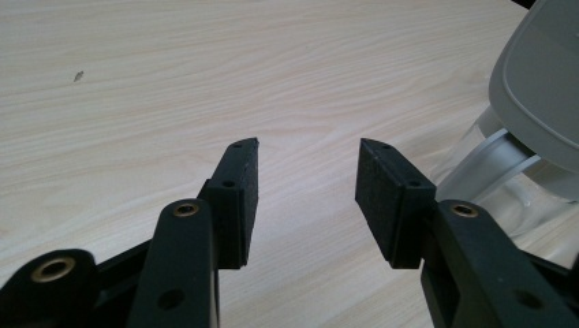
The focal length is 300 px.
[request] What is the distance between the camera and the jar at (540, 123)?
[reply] Close to 136 millimeters.
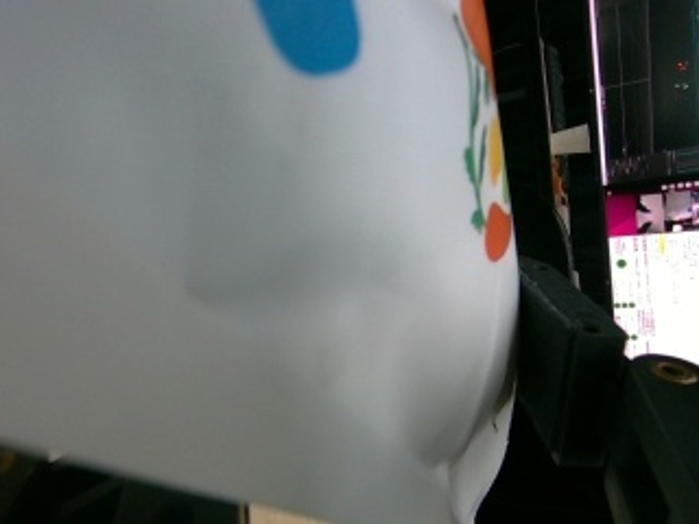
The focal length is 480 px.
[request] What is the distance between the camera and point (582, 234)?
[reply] Close to 2065 millimeters.
